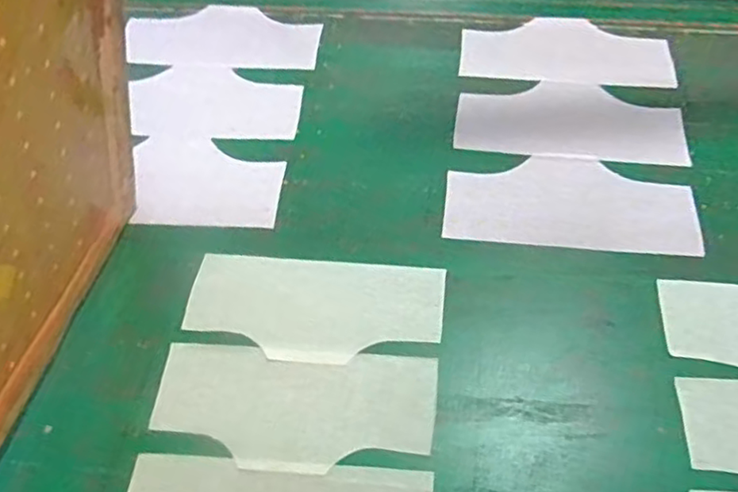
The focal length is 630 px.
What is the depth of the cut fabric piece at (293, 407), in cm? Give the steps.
Edges: (155, 402), (434, 419)
Real size ≈ 28.0 cm
Size in the image = √((434 − 155)² + (419 − 402)²) = 280 px
Distance = focal length × real size / size in the image = 630 × 28.0 / 280 = 63.0 cm
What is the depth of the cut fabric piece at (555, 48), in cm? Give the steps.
Edges: (461, 43), (672, 57)
Real size ≈ 31.7 cm
Size in the image = √((672 − 461)² + (57 − 43)²) = 211 px
Distance = focal length × real size / size in the image = 630 × 31.7 / 211 = 94.6 cm
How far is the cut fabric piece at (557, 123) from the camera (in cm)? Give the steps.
Edges: (456, 111), (683, 129)
Real size ≈ 31.2 cm
Size in the image = √((683 − 456)² + (129 − 111)²) = 228 px
Distance = focal length × real size / size in the image = 630 × 31.2 / 228 = 86.2 cm
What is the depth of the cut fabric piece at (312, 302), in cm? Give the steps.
Edges: (186, 304), (442, 320)
Real size ≈ 28.3 cm
Size in the image = √((442 − 186)² + (320 − 304)²) = 256 px
Distance = focal length × real size / size in the image = 630 × 28.3 / 256 = 69.6 cm
